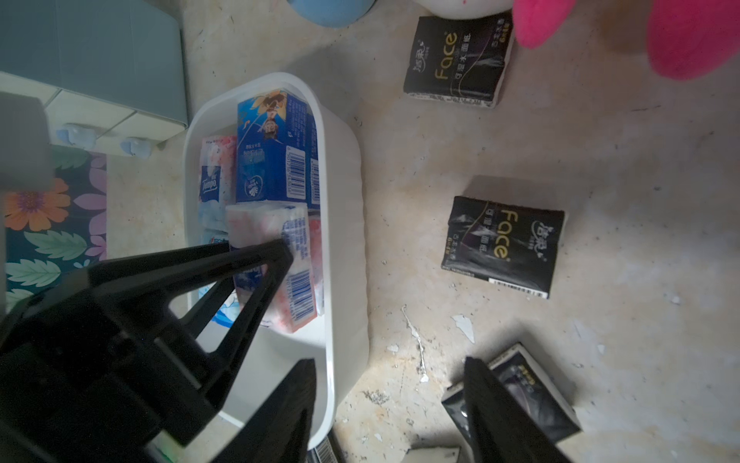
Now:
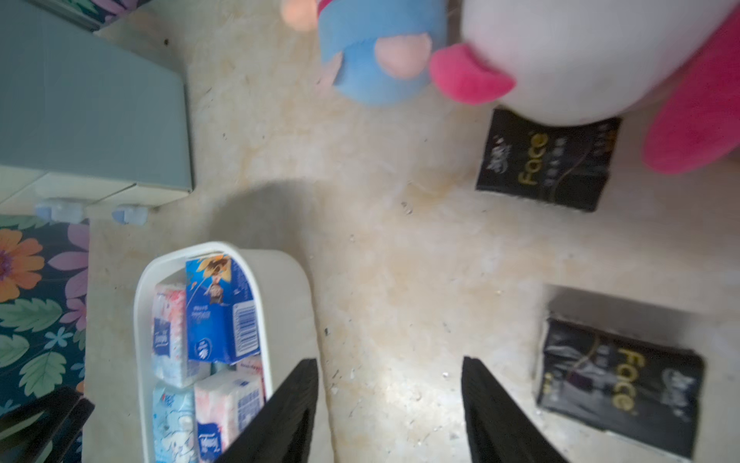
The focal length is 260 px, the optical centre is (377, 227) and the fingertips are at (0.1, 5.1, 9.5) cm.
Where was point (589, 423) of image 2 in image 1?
[477, 275]
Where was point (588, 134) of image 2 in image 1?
[488, 29]
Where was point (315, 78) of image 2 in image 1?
[284, 10]
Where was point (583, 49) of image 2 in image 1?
out of view
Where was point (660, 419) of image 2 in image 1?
[526, 261]
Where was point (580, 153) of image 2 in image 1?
[482, 46]
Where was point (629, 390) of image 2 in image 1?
[506, 241]
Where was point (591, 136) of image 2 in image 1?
[491, 30]
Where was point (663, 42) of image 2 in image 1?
out of view
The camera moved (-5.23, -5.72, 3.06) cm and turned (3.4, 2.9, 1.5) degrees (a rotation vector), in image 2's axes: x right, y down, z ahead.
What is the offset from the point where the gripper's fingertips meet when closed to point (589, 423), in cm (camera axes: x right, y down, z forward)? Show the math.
Same point in image 1: (477, 275)
Lens distortion: small
With the camera's turn undone = (477, 275) rotated by (-3.4, -2.9, -1.5) degrees = (465, 288)
Parallax in y = 288 − 423 = -135 px
Pixels from centre = 288 − 227 = 61 px
Depth = (focal length × move down − pixels from centre × move ahead) ÷ parallax = (260 × (-5.72) − 61 × 3.06) ÷ (-135) = (-1487.2 − 186.66) ÷ (-135) = -1673.86 ÷ (-135) = 12.4 cm
Right of the camera ≈ 10.1 cm
Down from the camera ≈ 8.8 cm
From the fingertips = (right, down, depth) − fingertips = (10.1, 8.8, 12.4) − (0.1, 5.1, 9.5) = (10.0, 3.7, 2.9) cm
If I closed now, would that point be between the fingertips? no
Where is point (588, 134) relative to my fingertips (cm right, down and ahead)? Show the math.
Same point in image 1: (488, 29)
Lens distortion: small
With the camera's turn undone = (488, 29) rotated by (-3.4, -2.9, -1.5) degrees = (464, 53)
Parallax in x = 464 − 588 = -124 px
Pixels from centre = 464 − 377 = 87 px
Depth = (focal length × move right − pixels from centre × move ahead) ÷ parallax = (260 × (-5.23) − 87 × 3.06) ÷ (-124) = (-1359.8 − 266.22) ÷ (-124) = -1626.02 ÷ (-124) = 13.1 cm
Right of the camera ≈ 10.6 cm
Down from the camera ≈ -4.4 cm
From the fingertips = (right, down, depth) − fingertips = (10.6, -4.4, 13.1) − (0.1, 5.1, 9.5) = (10.5, -9.5, 3.6) cm
If I closed now, would that point be between the fingertips? no
